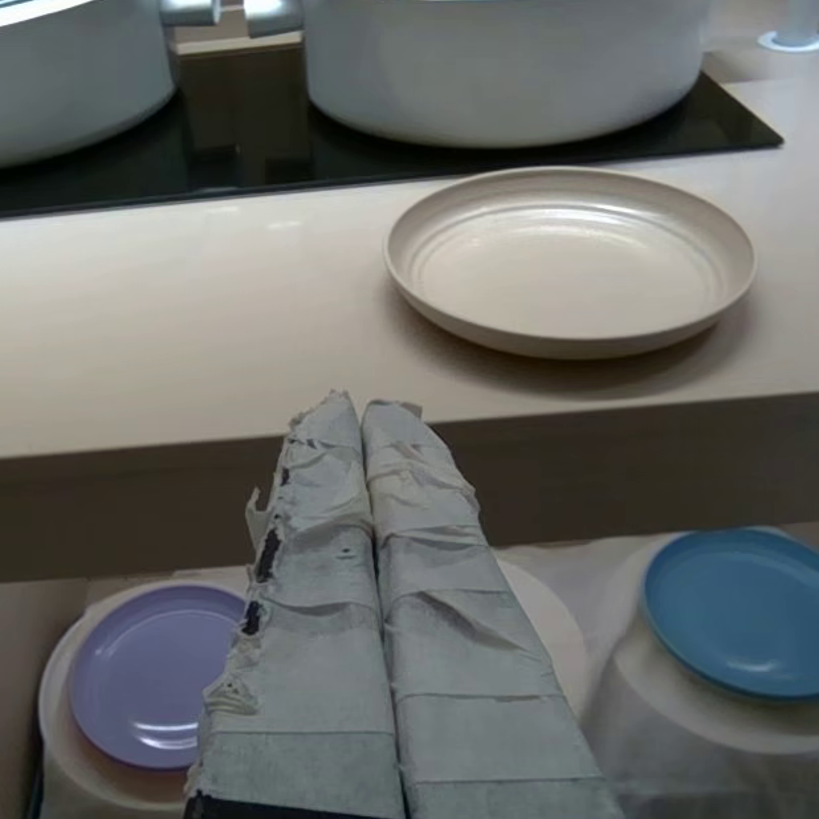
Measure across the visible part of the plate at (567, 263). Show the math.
True size: about 19.9 cm
Opposite edges: (387, 263), (754, 263)
Apparent size = 754 - 387 = 367 px
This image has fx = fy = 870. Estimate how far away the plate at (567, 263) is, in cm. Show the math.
Depth = focal length * true size / apparent size = 870 * 19.9 / 367 = 47.2 cm
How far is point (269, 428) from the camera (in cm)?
42.3
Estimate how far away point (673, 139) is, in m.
0.63
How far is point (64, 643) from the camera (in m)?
0.85
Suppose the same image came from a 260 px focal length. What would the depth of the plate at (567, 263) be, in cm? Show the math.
Depth = focal length * true size / apparent size = 260 * 19.9 / 367 = 14.1 cm
